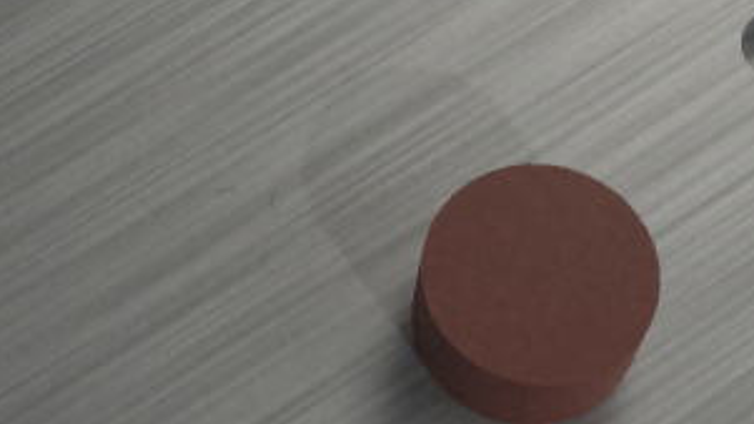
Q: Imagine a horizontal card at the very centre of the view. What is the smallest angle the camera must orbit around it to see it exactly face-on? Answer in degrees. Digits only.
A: 24
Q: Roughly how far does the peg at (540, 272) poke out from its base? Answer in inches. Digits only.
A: 0.5
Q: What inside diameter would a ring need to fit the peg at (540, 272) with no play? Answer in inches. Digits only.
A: 1.0
